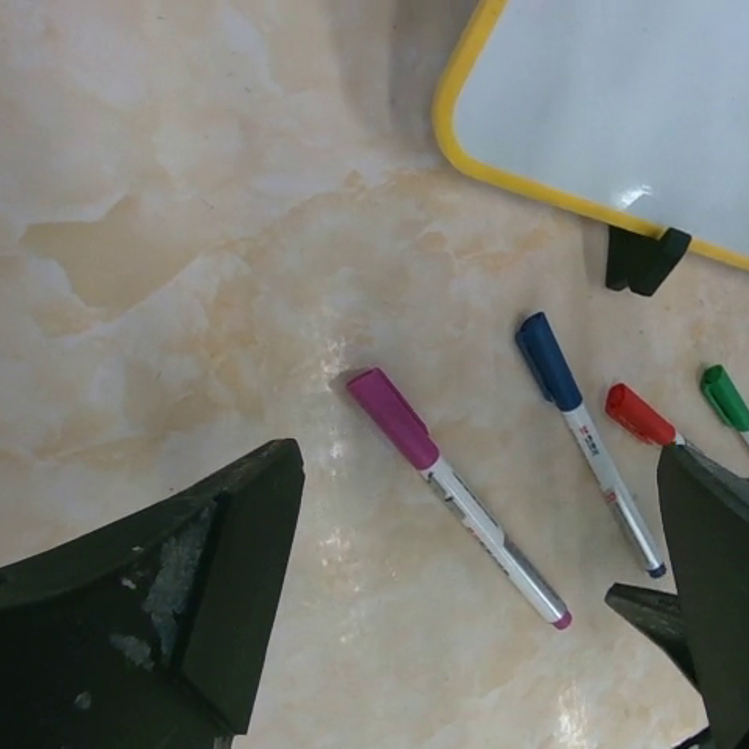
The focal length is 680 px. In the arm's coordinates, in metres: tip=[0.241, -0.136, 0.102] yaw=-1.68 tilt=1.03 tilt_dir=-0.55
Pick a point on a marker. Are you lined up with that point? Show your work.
Marker: at (373, 390)
Spot straight below the gripper: (317, 437)
Error right in the picture ≈ 0.016 m
Error up in the picture ≈ 0.015 m
Picture right, in the arm's axes = (cos(yaw), sin(yaw)) = (cos(-1.68), sin(-1.68)) = (-0.109, -0.994)
Picture up, in the arm's axes = (-sin(yaw), cos(yaw)) = (0.994, -0.109)
Move = error right × picture right + error up × picture up = 0.016 × (-0.109, -0.994) + 0.015 × (0.994, -0.109) = (0.013, -0.018) m
Goal = tip + move = (0.241, -0.136) + (0.013, -0.018) = (0.254, -0.154) m
Length of the move = √(0.013² + (-0.018)²) = 0.022 m
Lined up (within 0.02 m)? 0.022 ≥ 0.02, so no
